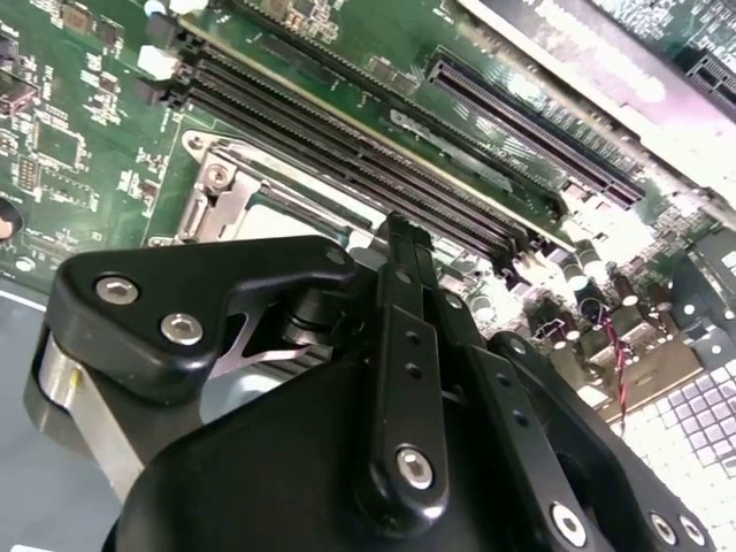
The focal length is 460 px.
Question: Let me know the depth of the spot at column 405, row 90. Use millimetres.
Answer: approx. 150 millimetres

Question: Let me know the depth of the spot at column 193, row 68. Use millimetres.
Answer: approx. 142 millimetres

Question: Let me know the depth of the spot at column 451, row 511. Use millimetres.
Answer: approx. 66 millimetres

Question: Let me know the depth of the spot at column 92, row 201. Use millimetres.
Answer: approx. 186 millimetres

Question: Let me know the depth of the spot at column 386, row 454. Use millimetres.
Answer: approx. 62 millimetres

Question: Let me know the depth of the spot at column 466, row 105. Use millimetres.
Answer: approx. 143 millimetres

